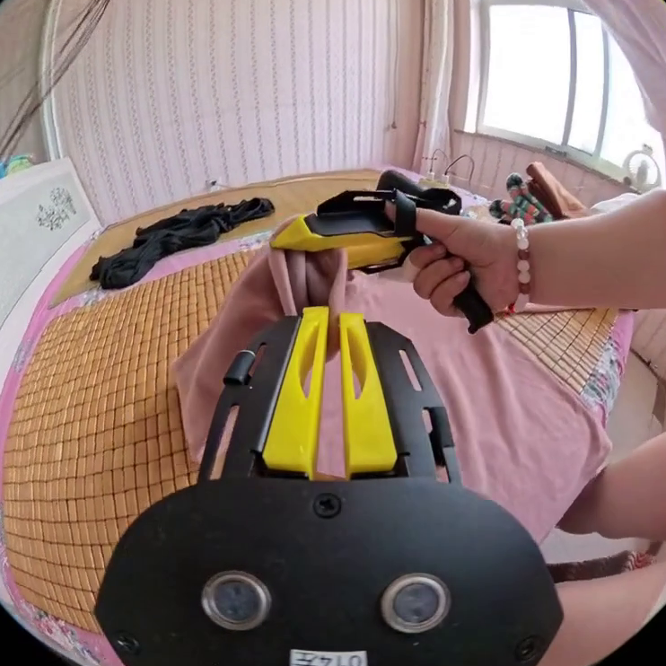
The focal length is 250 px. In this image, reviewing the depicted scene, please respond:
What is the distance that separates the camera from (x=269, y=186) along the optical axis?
1420 millimetres

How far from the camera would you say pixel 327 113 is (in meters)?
1.38

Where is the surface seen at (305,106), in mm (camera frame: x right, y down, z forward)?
(-196, -1532, 1286)

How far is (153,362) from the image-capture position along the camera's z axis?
0.48 metres

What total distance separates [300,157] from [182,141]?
2.738ft

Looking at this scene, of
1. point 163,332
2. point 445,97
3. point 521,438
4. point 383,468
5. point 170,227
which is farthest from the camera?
point 445,97

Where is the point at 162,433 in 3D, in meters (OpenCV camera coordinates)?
(-0.300, 0.186, 0.376)

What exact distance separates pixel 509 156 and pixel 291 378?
2235 millimetres

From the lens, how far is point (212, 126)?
1.14m

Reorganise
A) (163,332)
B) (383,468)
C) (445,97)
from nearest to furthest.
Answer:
1. (383,468)
2. (163,332)
3. (445,97)

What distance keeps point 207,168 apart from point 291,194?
67.0 centimetres

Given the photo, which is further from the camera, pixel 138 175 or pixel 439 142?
pixel 439 142

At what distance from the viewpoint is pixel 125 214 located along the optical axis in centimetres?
123.3

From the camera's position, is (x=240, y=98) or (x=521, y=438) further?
(x=240, y=98)

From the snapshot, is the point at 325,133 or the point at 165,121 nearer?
the point at 165,121

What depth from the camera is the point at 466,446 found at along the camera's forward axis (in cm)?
35.0

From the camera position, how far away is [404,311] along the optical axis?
1.887ft

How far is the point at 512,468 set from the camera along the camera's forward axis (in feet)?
1.03

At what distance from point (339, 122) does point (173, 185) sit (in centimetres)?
127.0

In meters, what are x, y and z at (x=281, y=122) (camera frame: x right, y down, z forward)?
(-0.358, -1.397, 1.309)

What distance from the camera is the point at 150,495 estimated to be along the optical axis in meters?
0.30

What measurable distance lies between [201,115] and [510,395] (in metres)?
1.95
